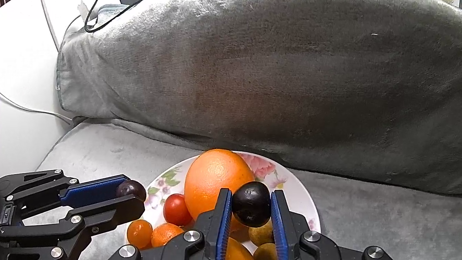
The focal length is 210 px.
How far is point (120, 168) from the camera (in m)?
0.277
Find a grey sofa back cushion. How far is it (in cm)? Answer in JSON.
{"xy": [329, 74], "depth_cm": 14.9}
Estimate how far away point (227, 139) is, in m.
0.247
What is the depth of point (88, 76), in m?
0.315
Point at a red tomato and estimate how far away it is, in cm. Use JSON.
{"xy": [175, 212], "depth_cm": 18.0}
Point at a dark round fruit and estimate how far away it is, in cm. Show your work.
Location: (252, 198)
Endpoints: (251, 181), (251, 227)
Apparent size = 227 - 181 = 46 px
Actual size ≈ 2.7 cm
Depth = focal length * actual size / apparent size = 210 * 2.7 / 46 = 12.3 cm
